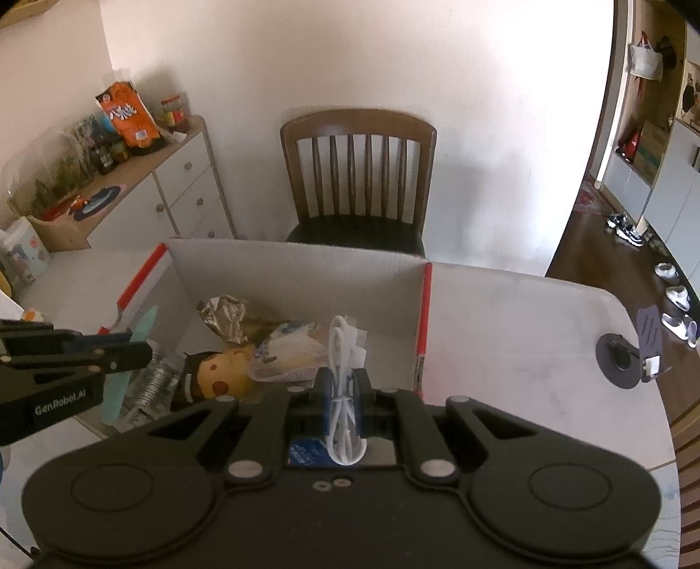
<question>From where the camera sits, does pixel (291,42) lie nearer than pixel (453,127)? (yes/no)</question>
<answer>yes</answer>
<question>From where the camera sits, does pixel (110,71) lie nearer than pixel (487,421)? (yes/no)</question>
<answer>no</answer>
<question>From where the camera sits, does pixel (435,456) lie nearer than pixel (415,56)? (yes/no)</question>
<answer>yes</answer>
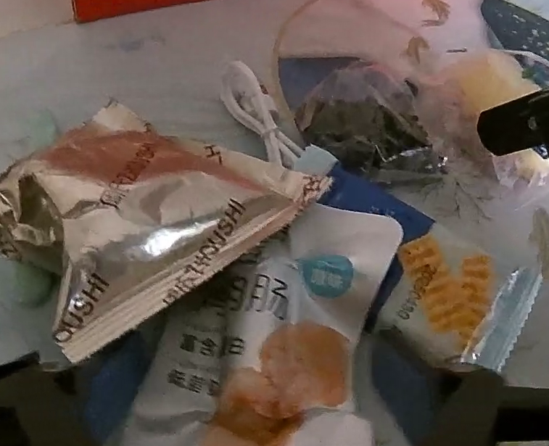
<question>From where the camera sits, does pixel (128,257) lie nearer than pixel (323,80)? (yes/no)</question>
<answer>yes</answer>
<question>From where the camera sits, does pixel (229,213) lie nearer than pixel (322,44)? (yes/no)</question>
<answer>yes</answer>
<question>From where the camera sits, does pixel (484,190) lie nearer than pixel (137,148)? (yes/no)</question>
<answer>no</answer>
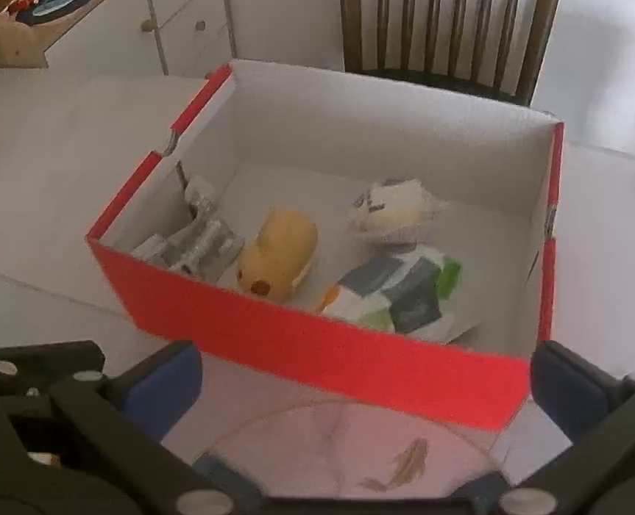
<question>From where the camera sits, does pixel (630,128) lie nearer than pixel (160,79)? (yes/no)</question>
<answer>no</answer>
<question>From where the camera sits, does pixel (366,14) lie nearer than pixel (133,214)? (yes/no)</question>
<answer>no</answer>
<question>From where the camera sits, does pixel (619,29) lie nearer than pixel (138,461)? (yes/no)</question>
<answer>no</answer>
